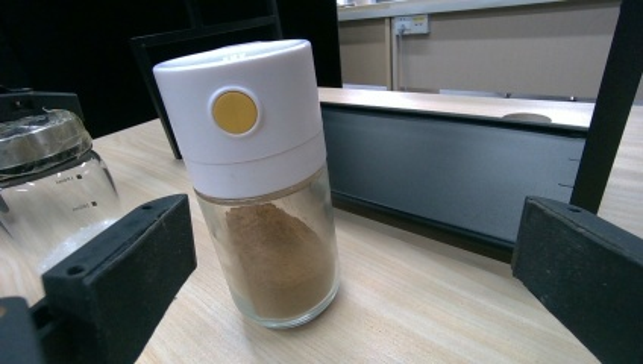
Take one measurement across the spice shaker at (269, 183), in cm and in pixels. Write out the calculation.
Physical size ≈ 5.2 cm
Endpoints: (199, 200), (326, 171)
Apparent size = √((326 − 199)² + (200 − 171)²) = 130 px
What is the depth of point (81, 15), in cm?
103.9
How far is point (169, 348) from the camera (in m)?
0.17
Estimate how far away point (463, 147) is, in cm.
31.1
